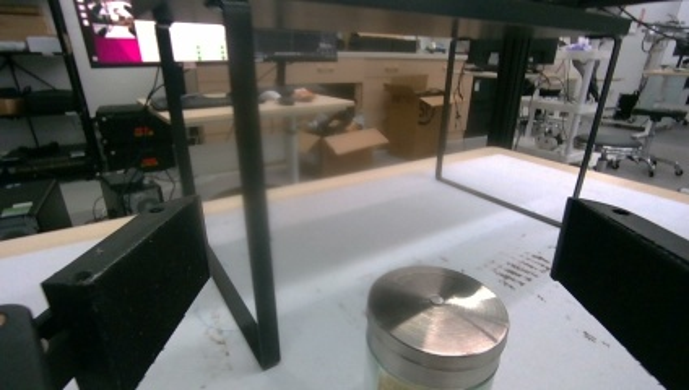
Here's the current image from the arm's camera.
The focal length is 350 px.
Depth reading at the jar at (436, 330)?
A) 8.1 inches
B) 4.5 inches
B
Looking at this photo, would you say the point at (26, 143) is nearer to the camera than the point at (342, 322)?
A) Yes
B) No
B
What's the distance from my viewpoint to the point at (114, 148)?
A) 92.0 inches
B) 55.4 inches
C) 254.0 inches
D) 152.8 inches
A
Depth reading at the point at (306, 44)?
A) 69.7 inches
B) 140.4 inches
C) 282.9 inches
A
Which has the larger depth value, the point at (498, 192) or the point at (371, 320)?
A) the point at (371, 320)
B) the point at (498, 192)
B
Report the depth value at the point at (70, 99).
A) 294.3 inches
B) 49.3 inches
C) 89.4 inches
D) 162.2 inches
C
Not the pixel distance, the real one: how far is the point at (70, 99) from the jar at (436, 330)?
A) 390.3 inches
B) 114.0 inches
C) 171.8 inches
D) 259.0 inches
B
